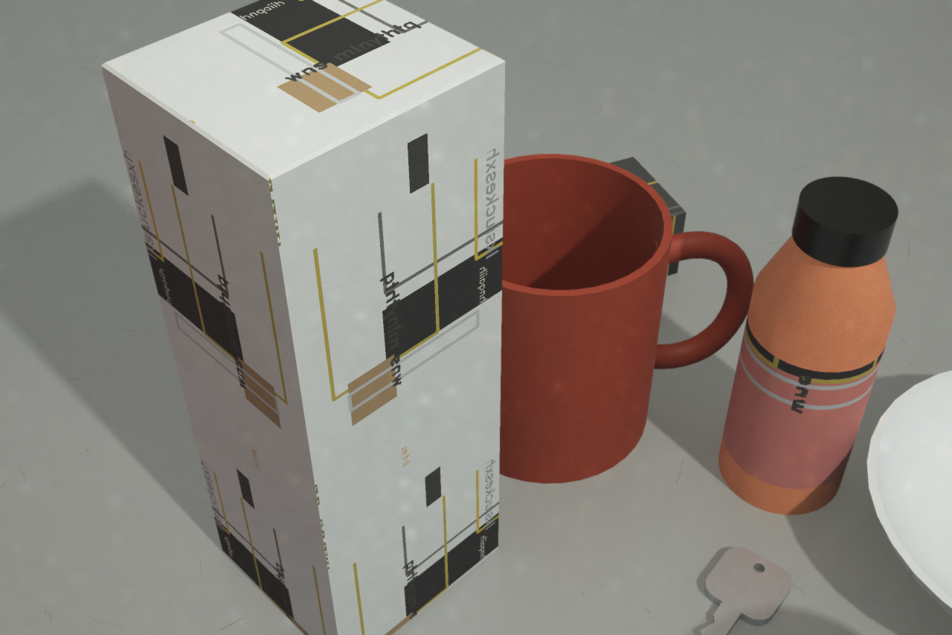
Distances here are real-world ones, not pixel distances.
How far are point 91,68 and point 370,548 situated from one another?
16.85 inches

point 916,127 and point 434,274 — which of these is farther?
point 916,127

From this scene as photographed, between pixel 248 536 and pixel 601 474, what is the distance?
13.7 centimetres

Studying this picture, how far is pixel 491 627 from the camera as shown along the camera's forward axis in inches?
15.34

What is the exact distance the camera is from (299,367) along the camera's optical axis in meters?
0.28

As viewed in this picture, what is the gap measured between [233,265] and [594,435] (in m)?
0.18

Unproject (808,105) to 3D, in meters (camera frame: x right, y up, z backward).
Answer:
(0.183, 0.116, -0.633)

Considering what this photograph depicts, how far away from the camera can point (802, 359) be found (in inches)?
14.72

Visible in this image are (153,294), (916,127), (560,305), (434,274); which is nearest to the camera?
(434,274)

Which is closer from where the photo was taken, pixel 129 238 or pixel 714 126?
pixel 129 238

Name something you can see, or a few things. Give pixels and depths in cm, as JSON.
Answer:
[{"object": "key", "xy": [744, 590], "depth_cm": 39.6}, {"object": "bottle", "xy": [811, 349], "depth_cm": 37.0}]

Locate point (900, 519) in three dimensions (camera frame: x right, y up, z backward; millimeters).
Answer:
(148, -71, -402)

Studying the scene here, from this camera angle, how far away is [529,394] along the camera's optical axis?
405 mm

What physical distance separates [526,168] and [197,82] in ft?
0.59

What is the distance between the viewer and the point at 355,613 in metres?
0.36

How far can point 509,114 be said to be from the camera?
2.062 ft

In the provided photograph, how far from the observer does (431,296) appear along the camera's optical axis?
0.31m

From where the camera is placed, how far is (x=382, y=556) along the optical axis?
0.36 m
